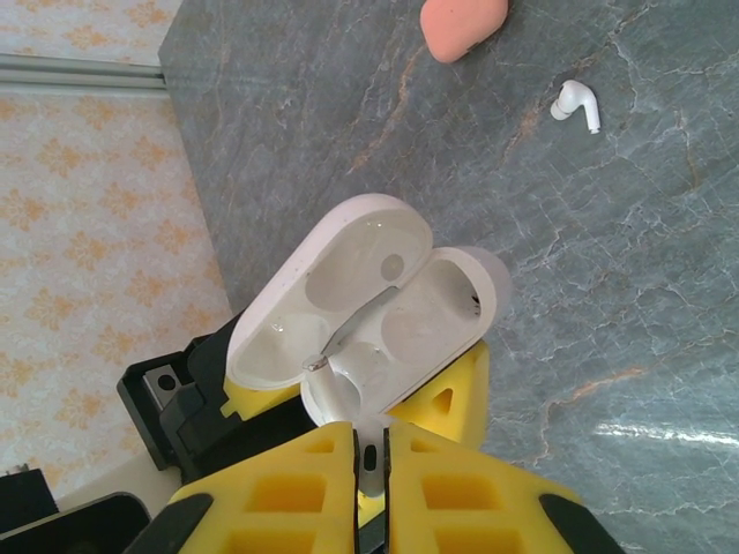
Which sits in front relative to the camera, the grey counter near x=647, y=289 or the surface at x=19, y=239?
the grey counter near x=647, y=289
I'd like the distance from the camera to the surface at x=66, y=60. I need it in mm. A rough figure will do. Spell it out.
six hundred fifty millimetres
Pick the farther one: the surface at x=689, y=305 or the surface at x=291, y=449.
the surface at x=689, y=305
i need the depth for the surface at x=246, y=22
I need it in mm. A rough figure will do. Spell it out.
four hundred ninety-four millimetres
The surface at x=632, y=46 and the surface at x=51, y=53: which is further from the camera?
the surface at x=51, y=53
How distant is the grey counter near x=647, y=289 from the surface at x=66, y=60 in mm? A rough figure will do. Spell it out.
seven hundred eighty-eight millimetres
